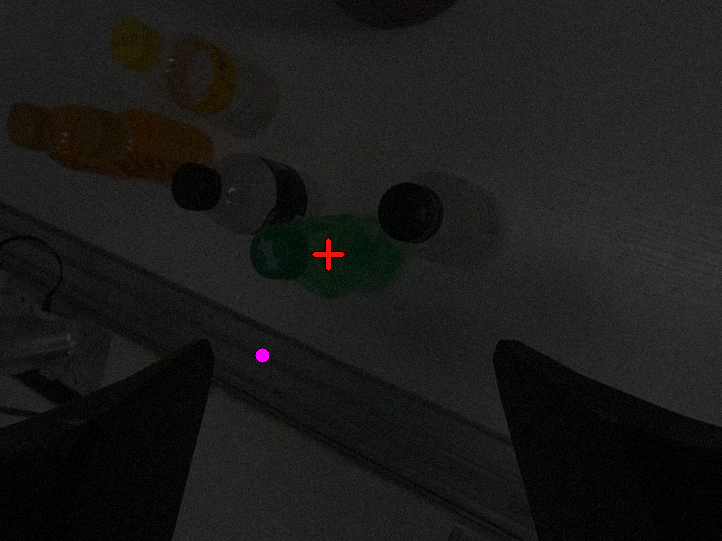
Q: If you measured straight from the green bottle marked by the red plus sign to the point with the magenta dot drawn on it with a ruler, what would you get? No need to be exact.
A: 21 cm.
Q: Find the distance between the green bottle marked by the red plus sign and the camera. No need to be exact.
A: 28 cm.
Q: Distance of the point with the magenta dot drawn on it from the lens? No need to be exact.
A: 45 cm.
